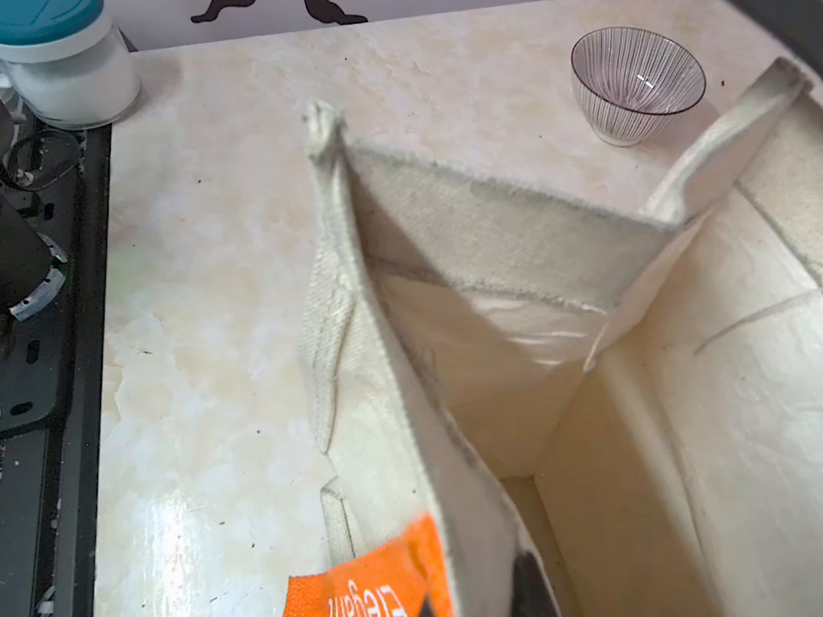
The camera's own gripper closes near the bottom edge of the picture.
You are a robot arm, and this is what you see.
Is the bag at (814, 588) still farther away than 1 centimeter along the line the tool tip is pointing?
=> yes
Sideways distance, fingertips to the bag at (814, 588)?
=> right 0.089 meters
